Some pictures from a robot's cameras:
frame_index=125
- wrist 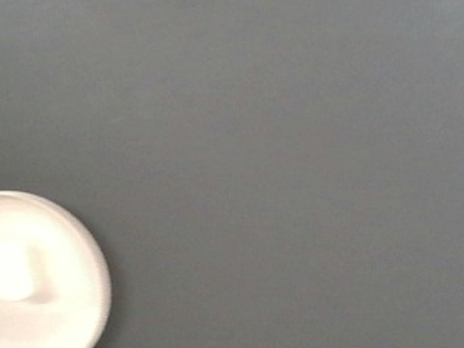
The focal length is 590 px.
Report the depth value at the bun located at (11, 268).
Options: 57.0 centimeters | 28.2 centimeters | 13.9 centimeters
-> 57.0 centimeters
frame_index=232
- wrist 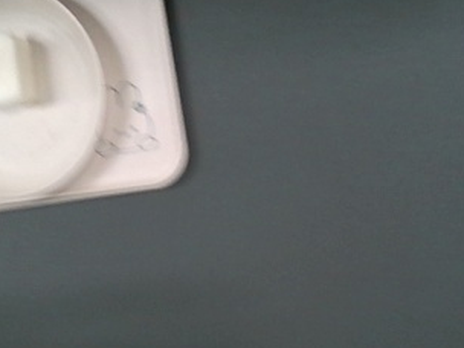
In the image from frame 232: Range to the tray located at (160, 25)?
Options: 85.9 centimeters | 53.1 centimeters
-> 53.1 centimeters
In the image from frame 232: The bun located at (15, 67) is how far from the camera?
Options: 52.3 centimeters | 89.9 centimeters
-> 52.3 centimeters
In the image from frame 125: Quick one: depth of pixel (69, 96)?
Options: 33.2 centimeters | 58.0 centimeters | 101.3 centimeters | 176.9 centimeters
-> 58.0 centimeters
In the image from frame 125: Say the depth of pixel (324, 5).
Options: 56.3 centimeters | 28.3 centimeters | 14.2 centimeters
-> 56.3 centimeters
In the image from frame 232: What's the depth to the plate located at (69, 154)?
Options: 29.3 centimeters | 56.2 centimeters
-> 56.2 centimeters
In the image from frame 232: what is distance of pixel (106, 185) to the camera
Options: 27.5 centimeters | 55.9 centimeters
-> 55.9 centimeters
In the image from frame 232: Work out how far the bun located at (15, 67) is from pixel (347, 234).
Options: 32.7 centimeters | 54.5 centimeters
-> 32.7 centimeters
